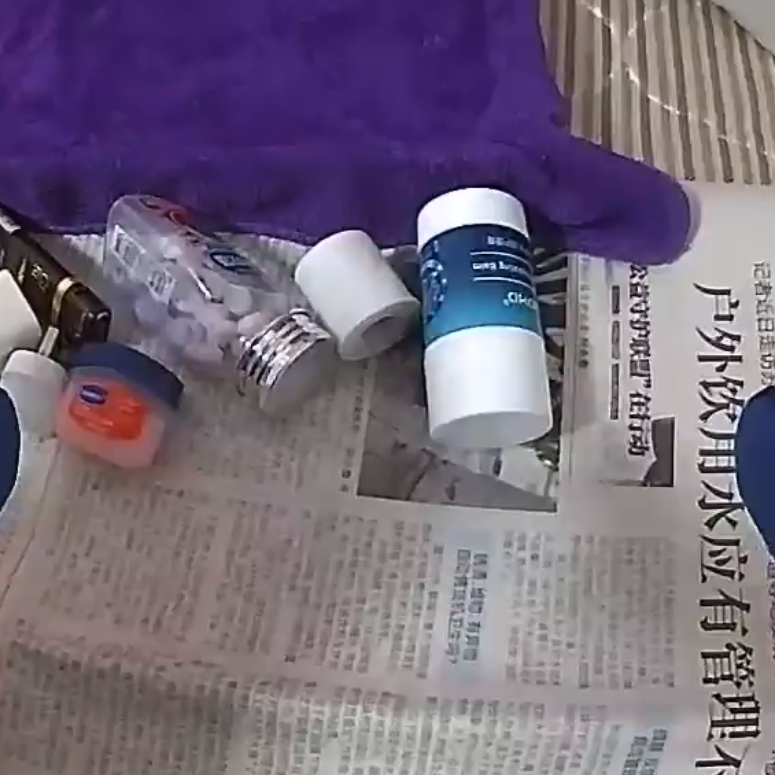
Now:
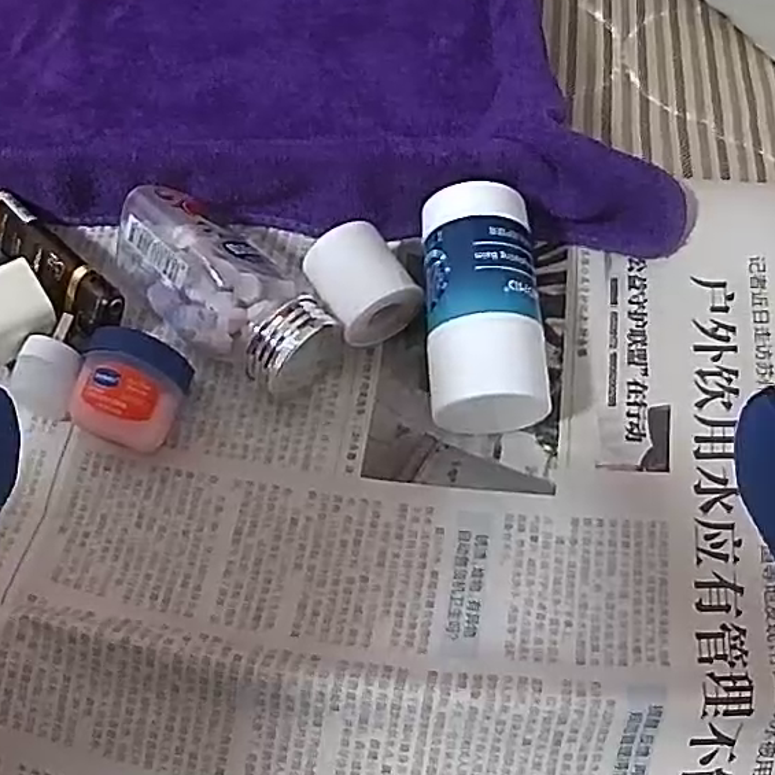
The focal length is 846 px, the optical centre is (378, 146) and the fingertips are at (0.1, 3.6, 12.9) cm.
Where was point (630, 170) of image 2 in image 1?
[631, 174]
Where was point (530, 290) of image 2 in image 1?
[530, 300]
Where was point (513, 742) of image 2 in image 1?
[515, 768]
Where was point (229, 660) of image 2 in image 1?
[224, 687]
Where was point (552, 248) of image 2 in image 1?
[551, 256]
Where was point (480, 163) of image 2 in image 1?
[477, 169]
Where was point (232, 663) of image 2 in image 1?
[227, 690]
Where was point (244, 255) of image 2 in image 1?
[234, 267]
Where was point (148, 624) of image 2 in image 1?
[140, 650]
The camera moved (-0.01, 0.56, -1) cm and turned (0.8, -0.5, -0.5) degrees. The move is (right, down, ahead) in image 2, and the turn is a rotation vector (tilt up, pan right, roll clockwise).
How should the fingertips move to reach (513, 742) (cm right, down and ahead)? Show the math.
Same point in image 1: (515, 768)
Lens distortion: too large to triangulate
Depth by eye ≈ 18.0 cm
Right of the camera ≈ 3.5 cm
Down from the camera ≈ 15.7 cm
From the fingertips = (right, down, depth) - fingertips = (3.5, 15.7, 18.0) - (0.1, 3.6, 12.9) = (3.4, 12.1, 5.1) cm
Between the fingers? no
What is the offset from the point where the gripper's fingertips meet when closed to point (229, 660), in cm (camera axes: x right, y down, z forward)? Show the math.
Same point in image 1: (224, 687)
Lens distortion: too large to triangulate
Depth by eye ≈ 19.4 cm
Right of the camera ≈ -4.0 cm
Down from the camera ≈ 13.8 cm
From the fingertips = (right, down, depth) - fingertips = (-4.0, 13.8, 19.4) - (0.1, 3.6, 12.9) = (-4.1, 10.2, 6.5) cm
Between the fingers? no
